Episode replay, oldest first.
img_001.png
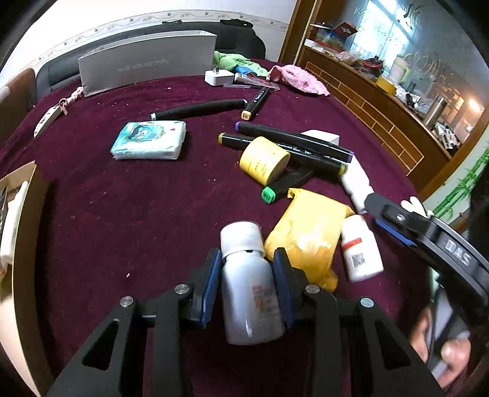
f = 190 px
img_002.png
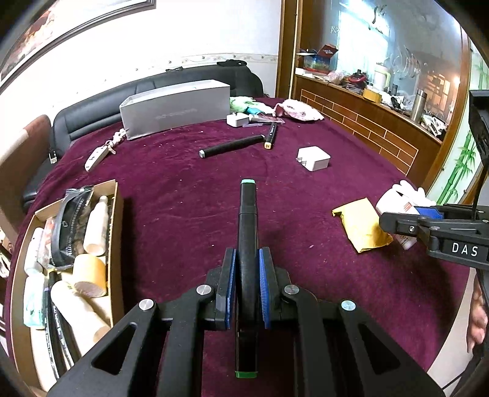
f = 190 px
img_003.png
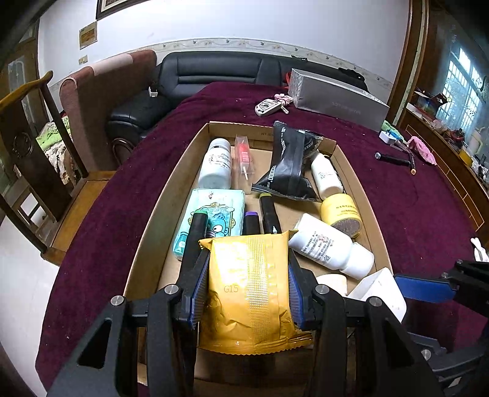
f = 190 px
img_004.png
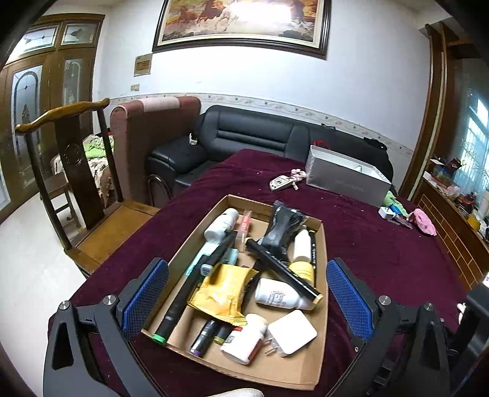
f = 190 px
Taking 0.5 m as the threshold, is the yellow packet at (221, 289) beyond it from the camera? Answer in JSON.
{"estimate": false}
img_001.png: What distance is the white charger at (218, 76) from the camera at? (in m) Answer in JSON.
{"estimate_m": 0.284}
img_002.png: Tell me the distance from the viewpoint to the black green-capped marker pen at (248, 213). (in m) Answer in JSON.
{"estimate_m": 0.131}
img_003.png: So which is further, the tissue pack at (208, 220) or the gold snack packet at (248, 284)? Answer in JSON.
{"estimate": "tissue pack"}
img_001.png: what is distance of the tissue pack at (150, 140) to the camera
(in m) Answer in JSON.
{"estimate_m": 0.165}
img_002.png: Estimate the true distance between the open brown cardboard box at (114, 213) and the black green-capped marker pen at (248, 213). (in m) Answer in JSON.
{"estimate_m": 0.171}
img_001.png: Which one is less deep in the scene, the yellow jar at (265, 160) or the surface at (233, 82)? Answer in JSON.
{"estimate": "yellow jar at (265, 160)"}
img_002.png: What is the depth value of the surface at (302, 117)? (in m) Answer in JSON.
{"estimate_m": 0.482}
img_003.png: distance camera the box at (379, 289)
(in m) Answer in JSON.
{"estimate_m": 0.092}
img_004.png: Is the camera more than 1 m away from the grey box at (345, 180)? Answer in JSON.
{"estimate": false}
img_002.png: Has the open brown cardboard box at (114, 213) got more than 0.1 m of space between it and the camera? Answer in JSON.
{"estimate": true}
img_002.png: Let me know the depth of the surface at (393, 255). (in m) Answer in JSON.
{"estimate_m": 0.191}
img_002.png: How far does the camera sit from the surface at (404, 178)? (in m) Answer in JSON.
{"estimate_m": 0.328}
